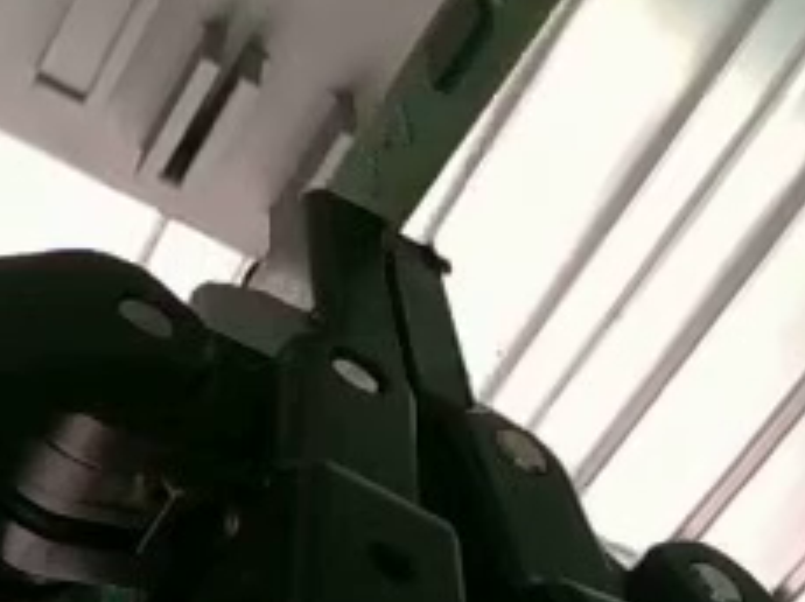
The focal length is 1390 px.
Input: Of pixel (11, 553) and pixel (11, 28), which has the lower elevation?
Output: pixel (11, 28)
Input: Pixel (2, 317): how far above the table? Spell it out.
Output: two hundred thirty-one millimetres
